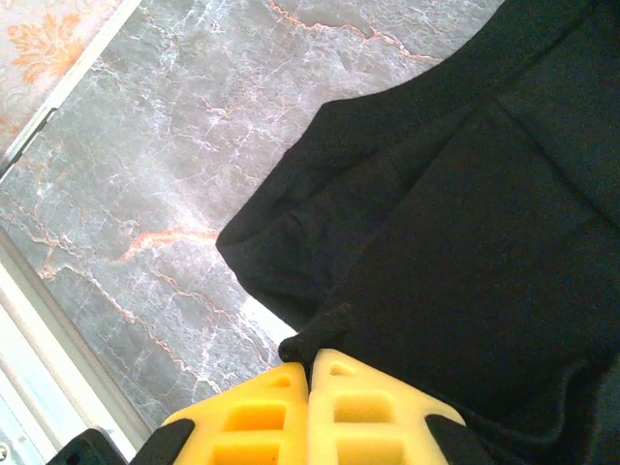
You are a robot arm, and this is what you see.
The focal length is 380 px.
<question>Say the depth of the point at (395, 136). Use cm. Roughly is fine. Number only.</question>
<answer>18</answer>
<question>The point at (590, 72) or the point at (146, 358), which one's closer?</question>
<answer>point at (590, 72)</answer>
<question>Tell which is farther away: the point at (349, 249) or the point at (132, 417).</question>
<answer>point at (132, 417)</answer>
